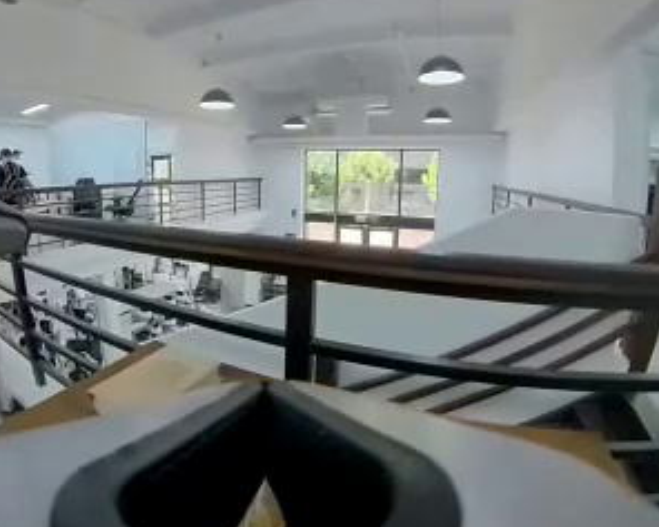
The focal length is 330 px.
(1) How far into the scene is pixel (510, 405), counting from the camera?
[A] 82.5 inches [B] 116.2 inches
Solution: A
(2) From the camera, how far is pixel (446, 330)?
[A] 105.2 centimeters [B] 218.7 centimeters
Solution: B
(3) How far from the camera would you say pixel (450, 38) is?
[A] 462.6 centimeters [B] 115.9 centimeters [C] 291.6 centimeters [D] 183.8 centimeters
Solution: A
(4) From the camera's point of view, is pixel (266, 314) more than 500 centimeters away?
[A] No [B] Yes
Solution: A
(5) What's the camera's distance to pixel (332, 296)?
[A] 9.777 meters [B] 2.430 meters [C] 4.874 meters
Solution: B
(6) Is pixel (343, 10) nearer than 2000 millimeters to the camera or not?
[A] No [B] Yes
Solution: A
